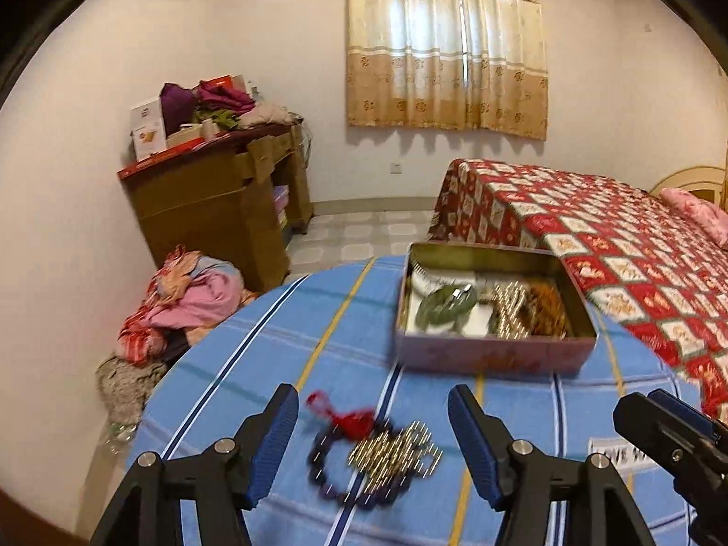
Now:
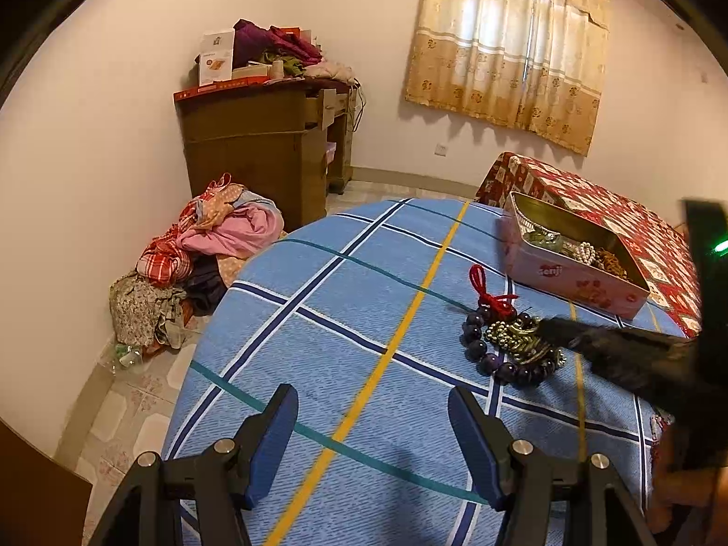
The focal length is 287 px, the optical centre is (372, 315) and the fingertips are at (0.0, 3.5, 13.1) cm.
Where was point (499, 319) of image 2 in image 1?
[352, 438]
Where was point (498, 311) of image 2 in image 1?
[350, 432]
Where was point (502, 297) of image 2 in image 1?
[359, 414]
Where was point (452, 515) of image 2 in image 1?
out of view
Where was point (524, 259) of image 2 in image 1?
[407, 346]
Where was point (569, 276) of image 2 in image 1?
[469, 352]
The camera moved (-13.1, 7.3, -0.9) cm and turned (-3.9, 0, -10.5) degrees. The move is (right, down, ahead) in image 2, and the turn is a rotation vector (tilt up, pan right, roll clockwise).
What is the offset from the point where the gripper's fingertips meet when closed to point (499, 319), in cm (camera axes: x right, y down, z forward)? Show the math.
Same point in image 1: (352, 438)
Lens distortion: too large to triangulate
Depth by eye ~ 21.9 cm
Right of the camera ~ 10.5 cm
Down from the camera ~ 0.3 cm
From the fingertips = (right, down, depth) - fingertips = (10.5, 0.3, 21.9) - (0.0, 3.5, 13.1) = (10.5, -3.2, 8.8) cm
Between the fingers? no
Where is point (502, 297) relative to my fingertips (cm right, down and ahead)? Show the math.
Same point in image 1: (359, 414)
Lens distortion: small
Corrected for the turn = (359, 414) rotated by (3.9, 0, 10.5) degrees = (344, 389)
Disparity in x = 344 - 502 = -158 px
Pixels from centre = 344 - 372 = -28 px
Depth = (focal length * move right - pixels from centre * move ahead) / disparity = (287 * (-13.1) - (-28) * (-0.9)) / (-158) = (-3759.7 - 25.2) / (-158) = -3784.9 / (-158) = 24.0 cm
Right of the camera ~ 11.7 cm
Down from the camera ~ -1.6 cm
From the fingertips = (right, down, depth) - fingertips = (11.7, -1.6, 24.0) - (0.0, 3.5, 13.1) = (11.7, -5.1, 10.9) cm
Between the fingers? no
